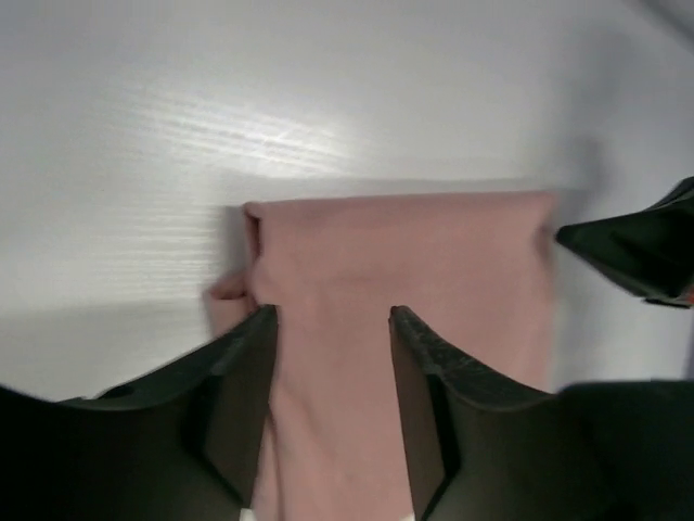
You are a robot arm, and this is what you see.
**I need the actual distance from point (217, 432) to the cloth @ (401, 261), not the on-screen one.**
19.4 cm

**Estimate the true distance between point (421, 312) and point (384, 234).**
6.3 cm

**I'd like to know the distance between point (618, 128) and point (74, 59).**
41.9 cm

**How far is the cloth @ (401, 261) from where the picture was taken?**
26.4 cm

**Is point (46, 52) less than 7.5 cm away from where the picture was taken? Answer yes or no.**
no

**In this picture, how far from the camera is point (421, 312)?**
28.2 cm

